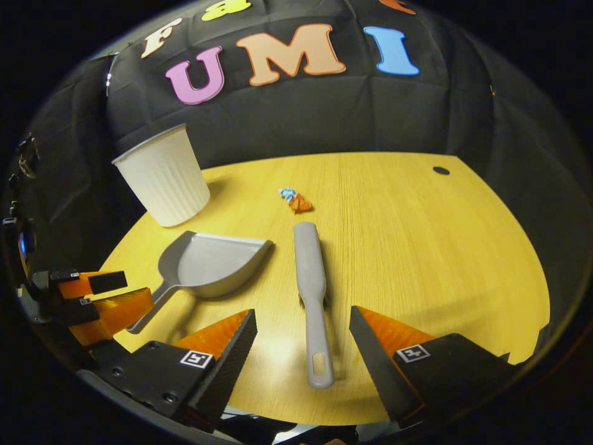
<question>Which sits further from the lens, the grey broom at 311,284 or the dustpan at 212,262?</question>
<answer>the dustpan</answer>
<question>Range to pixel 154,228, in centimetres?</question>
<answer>about 50.5 centimetres</answer>
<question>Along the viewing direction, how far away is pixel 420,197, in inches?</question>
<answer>about 15.5 inches</answer>
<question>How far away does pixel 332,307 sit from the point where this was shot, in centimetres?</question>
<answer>about 23.8 centimetres</answer>
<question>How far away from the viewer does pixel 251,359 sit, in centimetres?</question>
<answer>about 19.0 centimetres</answer>
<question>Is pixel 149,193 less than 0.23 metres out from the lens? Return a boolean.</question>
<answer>false</answer>
